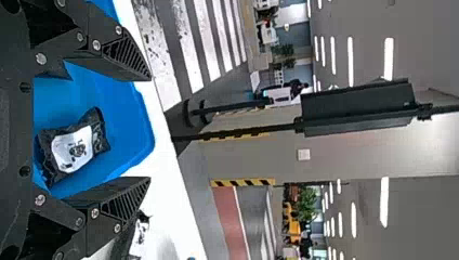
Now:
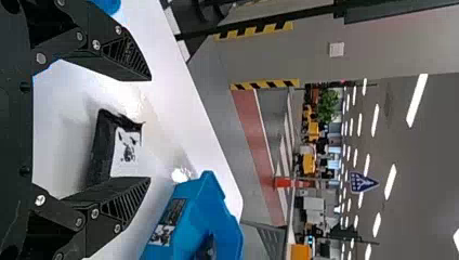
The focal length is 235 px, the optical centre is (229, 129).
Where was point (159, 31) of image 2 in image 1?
[166, 152]
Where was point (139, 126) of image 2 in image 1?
[147, 218]
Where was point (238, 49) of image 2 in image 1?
[220, 150]
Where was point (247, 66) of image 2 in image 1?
[227, 165]
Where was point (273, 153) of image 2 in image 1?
[253, 256]
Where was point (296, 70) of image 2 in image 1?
[268, 169]
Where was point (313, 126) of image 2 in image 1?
[294, 225]
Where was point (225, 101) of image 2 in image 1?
[206, 197]
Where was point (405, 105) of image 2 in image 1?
[377, 205]
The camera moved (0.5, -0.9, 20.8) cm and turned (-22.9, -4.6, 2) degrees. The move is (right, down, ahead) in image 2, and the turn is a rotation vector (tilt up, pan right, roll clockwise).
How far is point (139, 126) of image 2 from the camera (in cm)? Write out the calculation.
Same point in image 1: (147, 218)
Lens distortion: small
Corrected for the turn = (147, 218) rotated by (22.9, 4.6, -2) degrees = (174, 121)
Disparity in x = 174 - 139 = 35 px
Pixels from centre = 174 - 229 = -55 px
Depth = (focal length · move right - pixels from centre · move ahead) / disparity = (235 · 0.5 - (-55) · 20.8) / 35 = (117.5 - (-1144)) / 35 = 1261.5 / 35 = 36.0 cm
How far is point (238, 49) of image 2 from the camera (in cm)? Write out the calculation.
Same point in image 1: (220, 150)
Lens distortion: small
Corrected for the turn = (220, 150) rotated by (22.9, 4.6, -2) degrees = (238, 54)
Disparity in y = 54 - 49 = 5 px, too small to triangulate
Depth by eye ≈ 243.4 cm
